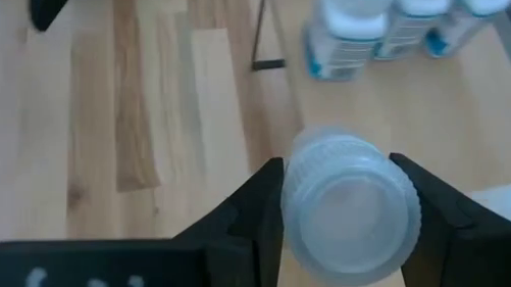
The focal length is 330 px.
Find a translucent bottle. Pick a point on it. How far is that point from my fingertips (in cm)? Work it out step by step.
Where the fingertips would meet: pixel (328, 171), depth ≈ 10.9 cm
Translucent bottle: pixel (349, 221), depth ≈ 8.0 cm
Ahead = object depth − fingertip depth = 8.0 − 10.9 = -2.9 cm
Right of the fingertips ≈ 0.2 cm
Down from the fingertips ≈ 0.7 cm
Total distance = √(ahead² + right² + down²) = √((-2.9)² + 0.2² + 0.7²) = 3.0 cm
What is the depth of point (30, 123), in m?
0.334
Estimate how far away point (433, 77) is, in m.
0.267
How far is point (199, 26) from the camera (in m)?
0.420
